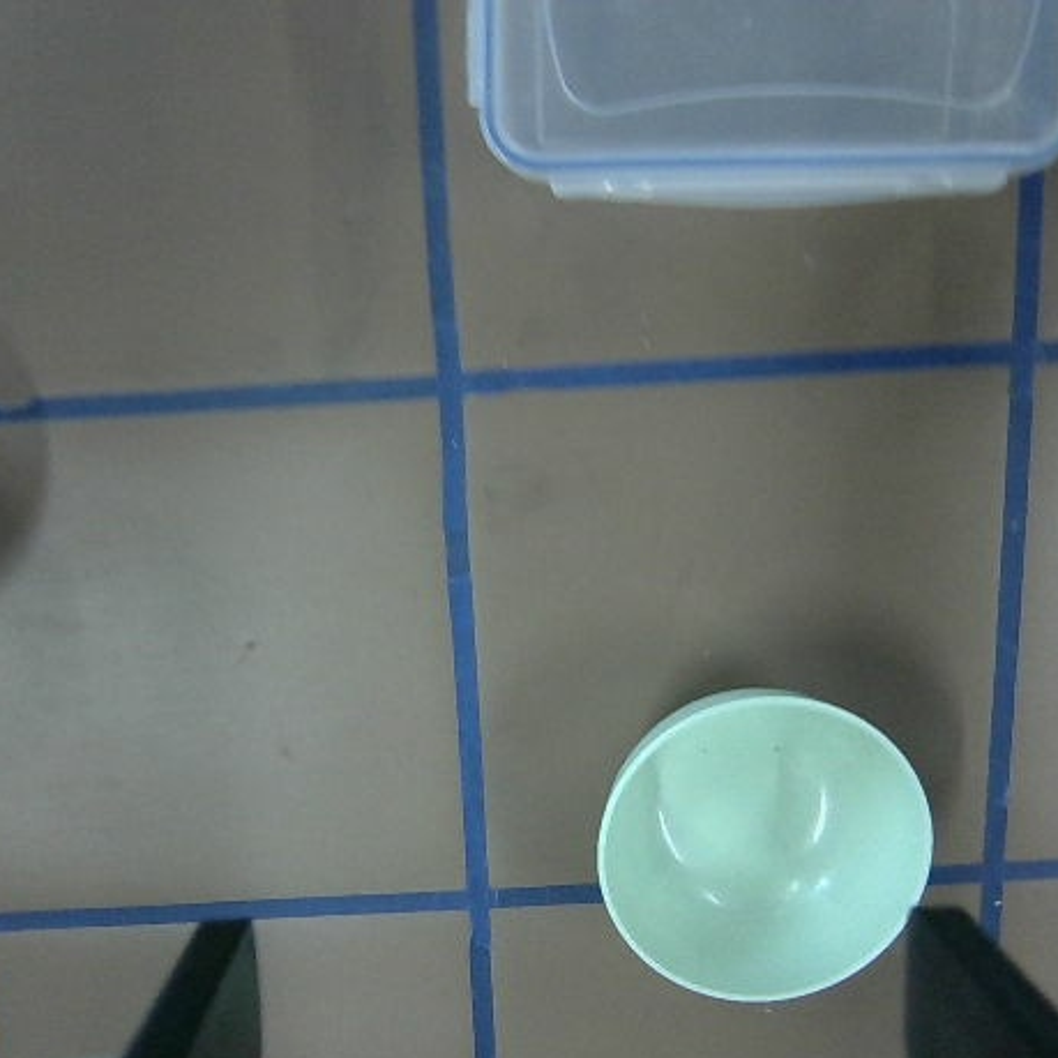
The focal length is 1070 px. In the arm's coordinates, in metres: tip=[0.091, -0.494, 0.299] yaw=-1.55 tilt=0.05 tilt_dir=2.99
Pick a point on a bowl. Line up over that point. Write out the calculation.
Bowl: pixel (764, 835)
Spot straight below the gripper: (531, 572)
Gap right in the picture ~ 0.102 m
Gap up in the picture ~ -0.120 m
Picture right, in the arm's axes = (cos(yaw), sin(yaw)) = (cos(-1.55), sin(-1.55)) = (0.021, -1.000)
Picture up, in the arm's axes = (-sin(yaw), cos(yaw)) = (1.000, 0.021)
Move = gap right * picture right + gap up * picture up = 0.102 * (0.021, -1.000) + (-0.120) * (1.000, 0.021) = (-0.118, -0.105) m
New position = tip + move = (0.091, -0.494) + (-0.118, -0.105) = (-0.027, -0.599) m
Length of the move = sqrt((-0.118)**2 + (-0.105)**2) = 0.158 m
Lined up already (within 0.02 m)? 0.158 >= 0.02, so no
